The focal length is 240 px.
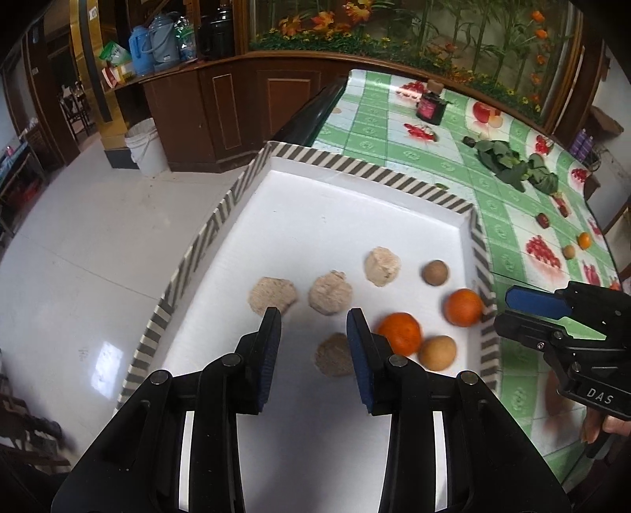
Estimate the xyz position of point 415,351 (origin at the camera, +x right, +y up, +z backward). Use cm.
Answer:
(6.9, -6.3, -14.5)

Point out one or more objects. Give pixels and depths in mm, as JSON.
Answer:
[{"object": "white tray", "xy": [355, 205], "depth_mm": 234}]

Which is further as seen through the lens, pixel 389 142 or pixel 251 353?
pixel 389 142

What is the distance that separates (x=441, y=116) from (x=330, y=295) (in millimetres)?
461

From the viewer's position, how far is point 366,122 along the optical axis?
0.367 m

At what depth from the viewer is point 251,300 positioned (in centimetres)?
15.1

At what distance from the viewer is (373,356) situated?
0.266 ft

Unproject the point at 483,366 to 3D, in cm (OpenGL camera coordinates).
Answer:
(12.6, -8.0, -13.4)

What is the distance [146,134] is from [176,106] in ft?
1.209

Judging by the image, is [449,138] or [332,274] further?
[449,138]

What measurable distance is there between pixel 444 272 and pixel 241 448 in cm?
19.9

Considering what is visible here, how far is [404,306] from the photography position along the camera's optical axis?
0.590 feet

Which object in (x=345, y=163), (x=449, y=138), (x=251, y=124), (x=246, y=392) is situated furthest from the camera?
(x=251, y=124)

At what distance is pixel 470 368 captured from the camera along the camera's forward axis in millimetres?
147

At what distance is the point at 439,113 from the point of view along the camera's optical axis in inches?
14.82

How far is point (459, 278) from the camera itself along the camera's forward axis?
7.80 inches

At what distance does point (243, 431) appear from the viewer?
0.397 feet

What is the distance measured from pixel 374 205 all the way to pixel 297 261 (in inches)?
4.06
